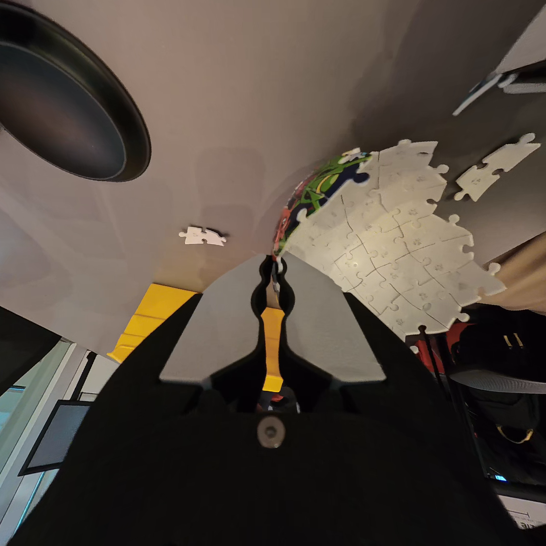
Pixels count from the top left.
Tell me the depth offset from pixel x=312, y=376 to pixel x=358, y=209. Looks like 108 millimeters.
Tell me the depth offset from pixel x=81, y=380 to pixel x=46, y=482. Looks like 1972 millimeters.
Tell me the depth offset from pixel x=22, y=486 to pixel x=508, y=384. Looks like -2938 millimeters.
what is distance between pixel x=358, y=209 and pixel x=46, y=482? Somewhere around 5637 millimeters.
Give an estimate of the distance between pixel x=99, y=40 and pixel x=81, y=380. Close to 1866 millimeters.
